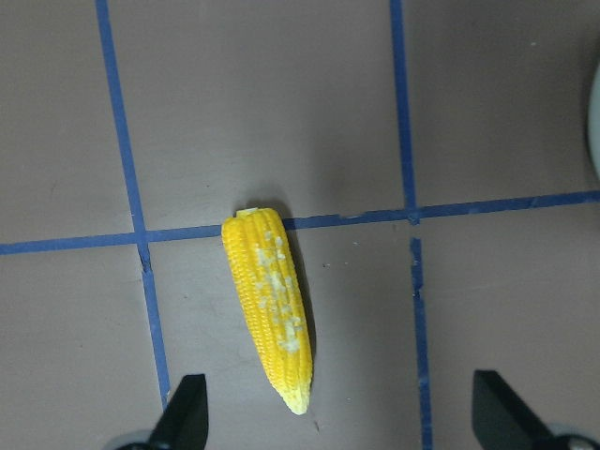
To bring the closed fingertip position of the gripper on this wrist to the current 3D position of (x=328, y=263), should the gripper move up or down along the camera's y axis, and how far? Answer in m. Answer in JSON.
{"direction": "up", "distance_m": 0.025}

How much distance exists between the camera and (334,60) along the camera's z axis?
1.167 feet

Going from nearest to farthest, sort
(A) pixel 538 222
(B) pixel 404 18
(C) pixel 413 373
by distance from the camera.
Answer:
1. (B) pixel 404 18
2. (A) pixel 538 222
3. (C) pixel 413 373

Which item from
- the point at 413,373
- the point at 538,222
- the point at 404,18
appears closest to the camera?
the point at 404,18

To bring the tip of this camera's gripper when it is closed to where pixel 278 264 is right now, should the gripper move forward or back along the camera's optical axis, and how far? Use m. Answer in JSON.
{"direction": "forward", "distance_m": 0.184}

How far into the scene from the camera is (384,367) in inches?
15.68

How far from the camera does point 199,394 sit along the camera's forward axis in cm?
13.4

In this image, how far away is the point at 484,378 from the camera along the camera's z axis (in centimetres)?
13.6

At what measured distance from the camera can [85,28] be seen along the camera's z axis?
13.97 inches

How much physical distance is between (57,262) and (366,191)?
11.01 inches

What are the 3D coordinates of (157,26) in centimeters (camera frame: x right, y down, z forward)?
(-11.8, -16.3, 35.4)

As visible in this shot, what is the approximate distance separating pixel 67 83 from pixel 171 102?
0.087 m

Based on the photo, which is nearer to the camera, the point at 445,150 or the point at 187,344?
the point at 445,150

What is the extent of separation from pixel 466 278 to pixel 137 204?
0.295 meters

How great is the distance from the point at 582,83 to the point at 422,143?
0.138m

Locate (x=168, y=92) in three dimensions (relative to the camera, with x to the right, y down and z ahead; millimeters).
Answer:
(-112, -112, 362)

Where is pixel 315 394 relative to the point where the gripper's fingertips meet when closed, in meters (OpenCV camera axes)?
(0.000, 0.098, 0.244)

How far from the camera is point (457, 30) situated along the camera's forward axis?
1.150 ft

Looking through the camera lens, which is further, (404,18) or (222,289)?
(222,289)

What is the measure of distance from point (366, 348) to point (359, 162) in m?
0.168

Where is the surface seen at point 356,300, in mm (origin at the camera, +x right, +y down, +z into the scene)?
(48, 66, 389)

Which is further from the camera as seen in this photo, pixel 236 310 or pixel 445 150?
pixel 236 310

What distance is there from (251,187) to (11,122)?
0.210m

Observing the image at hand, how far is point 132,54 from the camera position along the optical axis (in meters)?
0.357

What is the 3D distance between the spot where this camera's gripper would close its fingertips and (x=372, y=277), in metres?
0.230

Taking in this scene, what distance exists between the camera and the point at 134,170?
0.372m

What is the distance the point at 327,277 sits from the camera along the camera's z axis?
1.266ft
